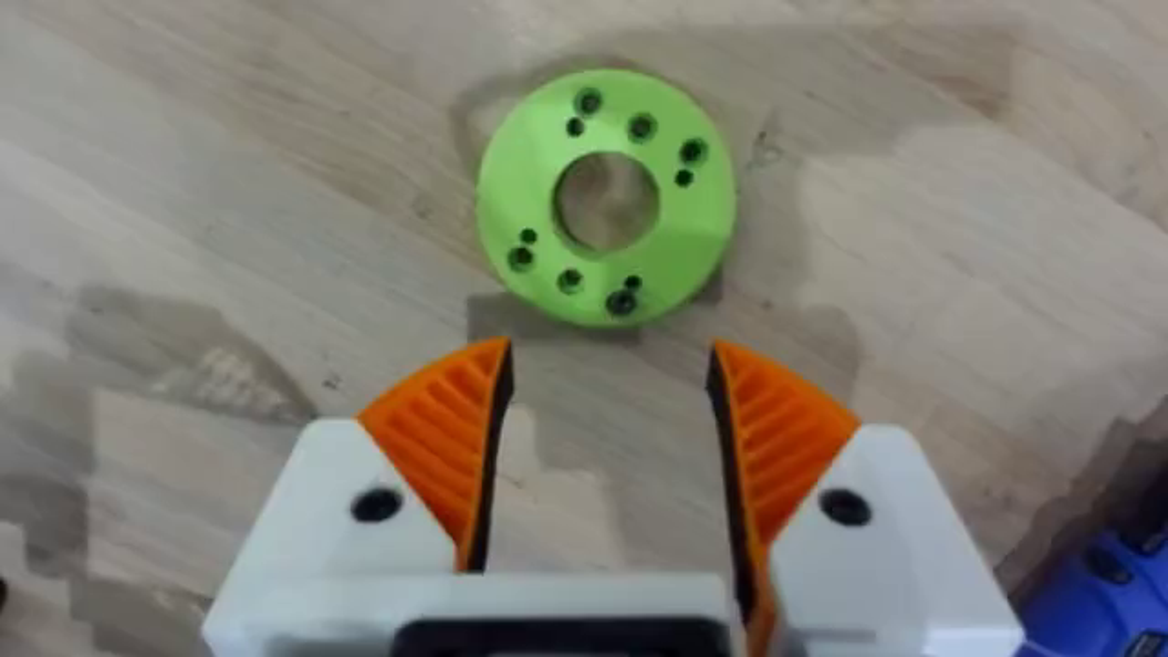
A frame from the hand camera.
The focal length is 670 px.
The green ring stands 1 inch high.
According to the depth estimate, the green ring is 9 inches from the camera.
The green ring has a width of 3 inches.
